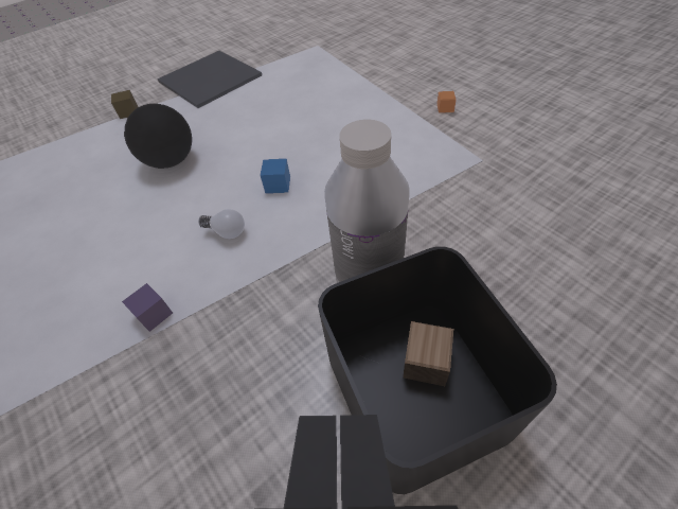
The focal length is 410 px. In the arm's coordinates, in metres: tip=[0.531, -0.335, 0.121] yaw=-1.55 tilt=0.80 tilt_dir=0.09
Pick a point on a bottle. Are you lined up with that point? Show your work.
Bottle: at (366, 202)
Spot straight below the gripper: (357, 504)
Gap right in the image ≈ 0.016 m
Gap up in the image ≈ 0.144 m
Image right, in the arm's axes = (cos(yaw), sin(yaw)) = (cos(-1.55), sin(-1.55)) = (0.021, -1.000)
Image up, in the arm's axes = (-sin(yaw), cos(yaw)) = (1.000, 0.021)
Move = gap right * image right + gap up * image up = 0.016 * (0.021, -1.000) + 0.144 * (1.000, 0.021) = (0.144, -0.013) m
New position = tip + move = (0.531, -0.335) + (0.144, -0.013) = (0.675, -0.348) m
Distance to move = sqrt(0.144^2 + (-0.013)^2) = 0.145 m
Lined up (within 0.02 m)? 0.145 >= 0.02, so no
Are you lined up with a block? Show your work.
Block: at (428, 353)
Spot straight below the gripper: (357, 504)
Gap right in the image ≈ 0.051 m
Gap up in the image ≈ 0.079 m
Image right, in the arm's axes = (cos(yaw), sin(yaw)) = (cos(-1.55), sin(-1.55)) = (0.021, -1.000)
Image up, in the arm's axes = (-sin(yaw), cos(yaw)) = (1.000, 0.021)
Move = gap right * image right + gap up * image up = 0.051 * (0.021, -1.000) + 0.079 * (1.000, 0.021) = (0.080, -0.049) m
New position = tip + move = (0.531, -0.335) + (0.080, -0.049) = (0.611, -0.384) m
Distance to move = sqrt(0.080^2 + (-0.049)^2) = 0.094 m
Lined up (within 0.02 m)? 0.094 >= 0.02, so no
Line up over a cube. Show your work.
Cube: at (147, 306)
Spot straight below the gripper: (357, 504)
Gap right in the image ≈ -0.154 m
Gap up in the image ≈ 0.132 m
Image right, in the arm's axes = (cos(yaw), sin(yaw)) = (cos(-1.55), sin(-1.55)) = (0.021, -1.000)
Image up, in the arm's axes = (-sin(yaw), cos(yaw)) = (1.000, 0.021)
Move = gap right * image right + gap up * image up = -0.154 * (0.021, -1.000) + 0.132 * (1.000, 0.021) = (0.129, 0.157) m
New position = tip + move = (0.531, -0.335) + (0.129, 0.157) = (0.660, -0.178) m
Distance to move = sqrt(0.129^2 + 0.157^2) = 0.203 m
Already lined up (within 0.02 m)? 0.203 >= 0.02, so no
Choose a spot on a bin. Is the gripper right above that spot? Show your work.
Bin: at (423, 408)
Spot straight below the gripper: (357, 504)
Gap right in the image ≈ 0.046 m
Gap up in the image ≈ 0.053 m
Image right, in the arm's axes = (cos(yaw), sin(yaw)) = (cos(-1.55), sin(-1.55)) = (0.021, -1.000)
Image up, in the arm's axes = (-sin(yaw), cos(yaw)) = (1.000, 0.021)
Move = gap right * image right + gap up * image up = 0.046 * (0.021, -1.000) + 0.053 * (1.000, 0.021) = (0.054, -0.045) m
New position = tip + move = (0.531, -0.335) + (0.054, -0.045) = (0.585, -0.380) m
Distance to move = sqrt(0.054^2 + (-0.045)^2) = 0.070 m
Lined up (within 0.02 m)? 0.070 >= 0.02, so no
